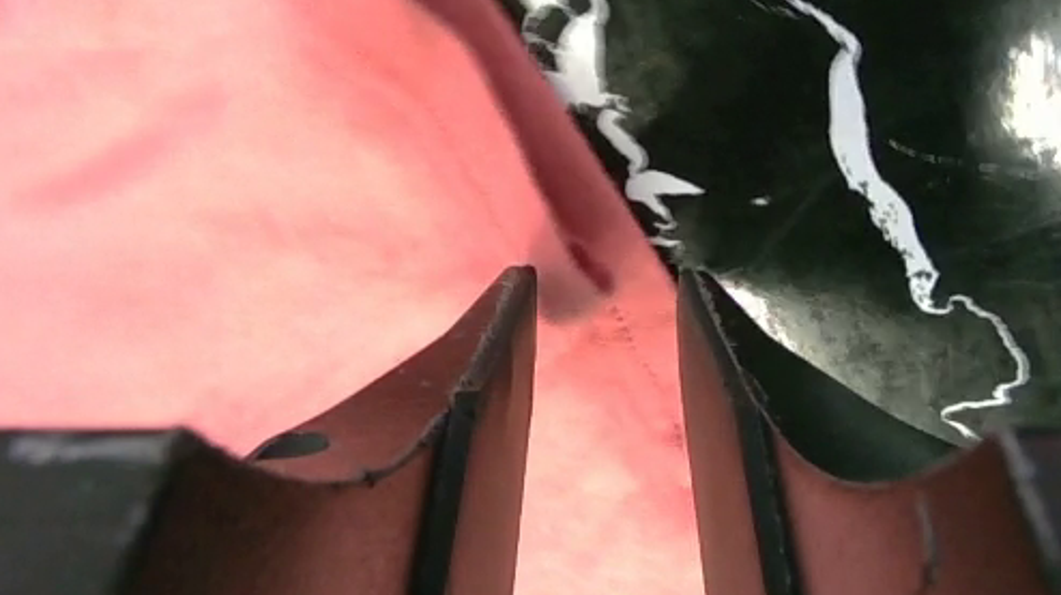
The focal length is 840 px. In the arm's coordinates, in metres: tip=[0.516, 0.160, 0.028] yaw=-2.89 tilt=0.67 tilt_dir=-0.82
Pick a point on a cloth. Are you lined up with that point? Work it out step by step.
Cloth: at (241, 134)
Spot straight below the gripper: (625, 268)
Gap right in the image ~ -0.083 m
Gap up in the image ~ 0.021 m
Image right, in the arm's axes = (cos(yaw), sin(yaw)) = (cos(-2.89), sin(-2.89)) = (-0.969, -0.249)
Image up, in the arm's axes = (-sin(yaw), cos(yaw)) = (0.249, -0.969)
Move = gap right * image right + gap up * image up = -0.083 * (-0.969, -0.249) + 0.021 * (0.249, -0.969) = (0.086, 0.000) m
New position = tip + move = (0.516, 0.160) + (0.086, 0.000) = (0.602, 0.160) m
Length of the move = sqrt(0.086**2 + 0.000**2) = 0.086 m
Lined up (within 0.02 m)? 0.086 >= 0.02, so no
